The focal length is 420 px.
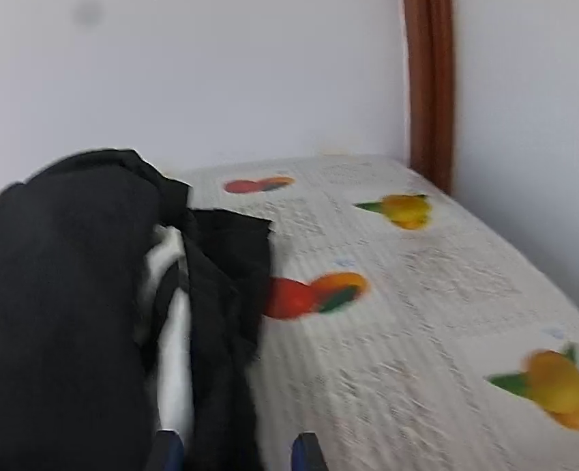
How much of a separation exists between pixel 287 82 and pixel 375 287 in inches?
13.22

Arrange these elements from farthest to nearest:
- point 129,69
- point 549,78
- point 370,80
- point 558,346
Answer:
point 370,80 > point 129,69 > point 549,78 > point 558,346

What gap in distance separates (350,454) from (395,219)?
250mm

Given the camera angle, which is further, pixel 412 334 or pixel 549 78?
pixel 549 78

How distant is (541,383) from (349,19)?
0.475 metres

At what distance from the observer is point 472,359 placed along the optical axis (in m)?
0.220

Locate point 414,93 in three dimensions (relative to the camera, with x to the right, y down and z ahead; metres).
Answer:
(0.178, -0.208, 0.557)

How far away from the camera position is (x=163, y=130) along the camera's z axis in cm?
50.2

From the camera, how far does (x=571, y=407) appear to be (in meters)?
0.183

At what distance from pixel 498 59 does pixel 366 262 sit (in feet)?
1.166

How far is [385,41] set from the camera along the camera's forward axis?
52.4cm

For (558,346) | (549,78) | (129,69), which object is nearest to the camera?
(558,346)

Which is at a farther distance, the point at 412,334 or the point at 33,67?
the point at 33,67

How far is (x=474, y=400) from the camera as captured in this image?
0.632ft

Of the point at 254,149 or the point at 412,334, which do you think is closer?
the point at 412,334

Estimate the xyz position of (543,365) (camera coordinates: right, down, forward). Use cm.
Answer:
(15.7, 6.7, 21.3)

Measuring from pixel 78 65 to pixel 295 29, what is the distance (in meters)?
0.265

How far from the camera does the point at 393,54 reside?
1.753 feet

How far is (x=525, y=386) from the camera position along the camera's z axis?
0.656 feet

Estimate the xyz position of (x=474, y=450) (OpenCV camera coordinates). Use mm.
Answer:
(92, 95, 166)

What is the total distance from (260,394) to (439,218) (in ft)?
0.848

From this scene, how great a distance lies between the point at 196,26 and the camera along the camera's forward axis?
0.458 m

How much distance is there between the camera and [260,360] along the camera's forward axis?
22.4cm
